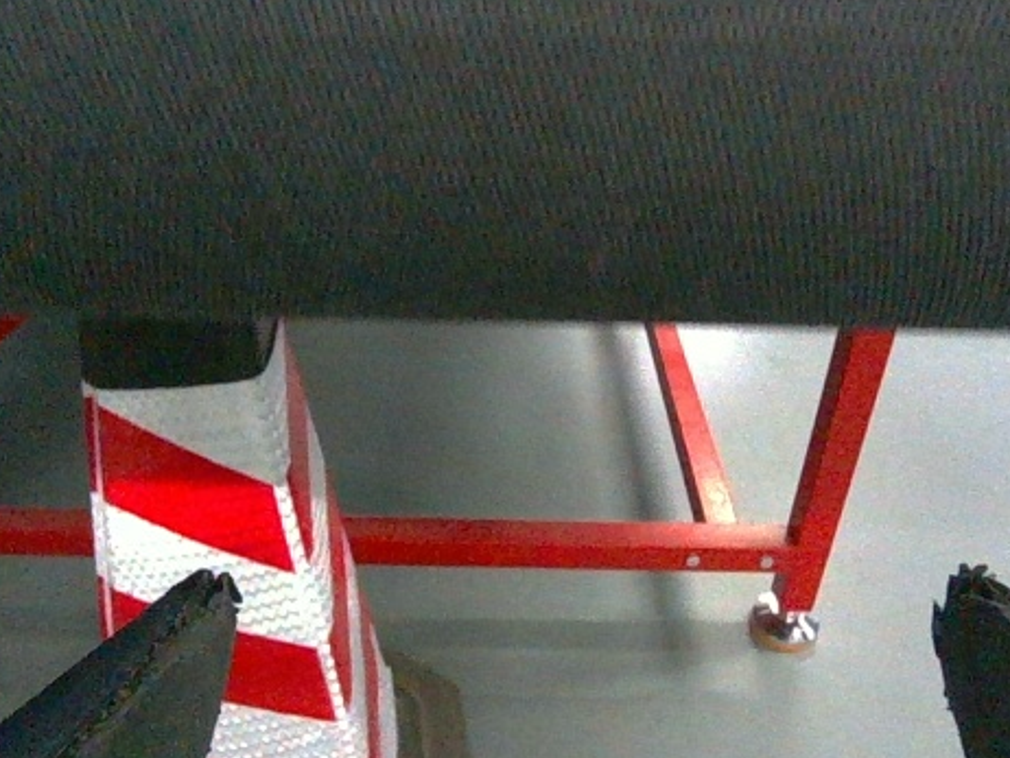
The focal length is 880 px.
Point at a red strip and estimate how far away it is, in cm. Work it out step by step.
Position in the image: (169, 486)
Edges: (100, 452), (288, 541)
Size in the image = √((288 - 100)² + (541 - 452)²) = 208 px
Real size ≈ 12.5 cm
Distance = focal length · real size / size in the image = 880 · 12.5 / 208 = 52.9 cm
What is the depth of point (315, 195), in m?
0.12
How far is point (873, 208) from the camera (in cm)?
12.0
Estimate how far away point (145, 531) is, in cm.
54.3
